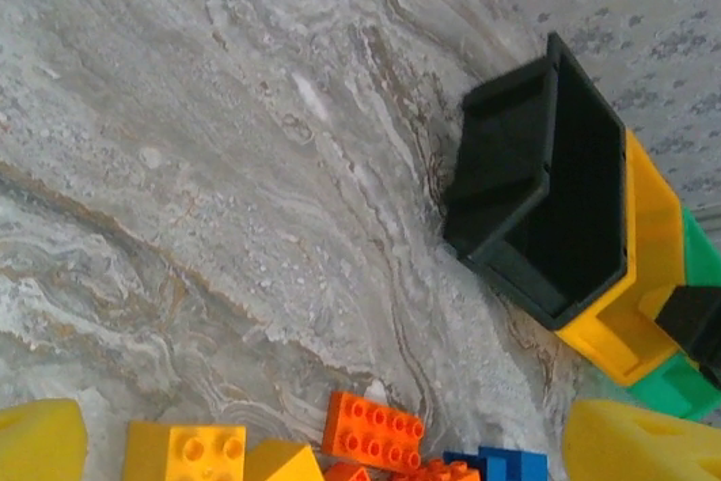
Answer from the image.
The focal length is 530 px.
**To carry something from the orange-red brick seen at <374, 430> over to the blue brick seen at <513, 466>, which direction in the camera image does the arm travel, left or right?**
Right.

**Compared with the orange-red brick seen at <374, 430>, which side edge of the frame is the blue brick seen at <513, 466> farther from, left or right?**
Left.

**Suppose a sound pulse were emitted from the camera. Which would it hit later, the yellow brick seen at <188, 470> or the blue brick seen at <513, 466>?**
The blue brick.

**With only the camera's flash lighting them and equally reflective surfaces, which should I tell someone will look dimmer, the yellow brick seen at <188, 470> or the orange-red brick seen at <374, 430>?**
The orange-red brick.

